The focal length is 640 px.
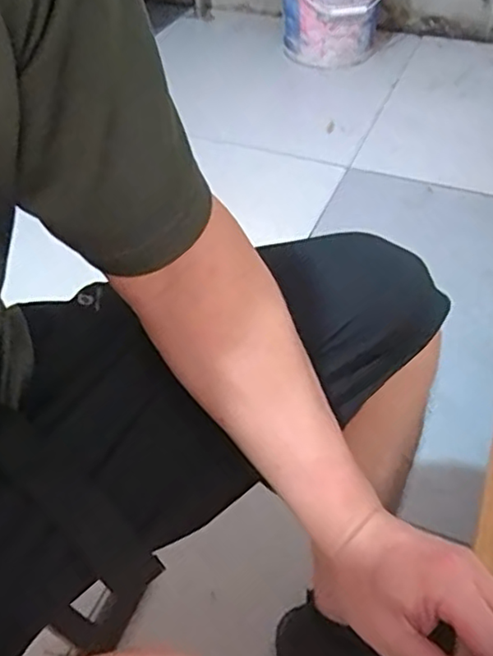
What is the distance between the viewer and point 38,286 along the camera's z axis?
1.808 feet

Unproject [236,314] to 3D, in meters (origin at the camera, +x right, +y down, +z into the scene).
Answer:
(-0.007, -0.009, 0.402)

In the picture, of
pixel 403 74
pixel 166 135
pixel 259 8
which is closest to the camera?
pixel 166 135

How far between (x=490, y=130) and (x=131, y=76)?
1.42m

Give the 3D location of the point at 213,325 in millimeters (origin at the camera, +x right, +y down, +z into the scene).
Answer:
(-21, -2, 397)

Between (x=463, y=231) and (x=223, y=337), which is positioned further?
(x=463, y=231)

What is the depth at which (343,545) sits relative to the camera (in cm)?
39.5

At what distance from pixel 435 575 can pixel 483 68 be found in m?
1.59

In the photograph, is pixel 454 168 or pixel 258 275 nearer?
pixel 258 275

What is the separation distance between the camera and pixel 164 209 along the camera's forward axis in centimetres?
35.3

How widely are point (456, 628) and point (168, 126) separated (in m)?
0.31

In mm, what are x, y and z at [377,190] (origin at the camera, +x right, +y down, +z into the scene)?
(296, -313, 1442)

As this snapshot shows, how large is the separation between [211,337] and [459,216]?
1.10m

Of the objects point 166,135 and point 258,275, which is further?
point 258,275

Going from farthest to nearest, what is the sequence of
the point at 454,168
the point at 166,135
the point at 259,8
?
the point at 259,8 → the point at 454,168 → the point at 166,135

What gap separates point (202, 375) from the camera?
0.40 metres

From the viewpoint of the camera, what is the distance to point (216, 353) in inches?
15.54

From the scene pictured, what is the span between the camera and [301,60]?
1851 mm

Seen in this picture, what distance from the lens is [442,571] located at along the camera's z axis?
36.9 centimetres

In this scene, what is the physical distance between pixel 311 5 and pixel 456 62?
418mm

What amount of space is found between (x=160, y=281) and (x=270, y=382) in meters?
0.09

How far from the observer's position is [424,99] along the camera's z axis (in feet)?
5.35

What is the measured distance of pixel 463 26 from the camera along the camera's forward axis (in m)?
1.82
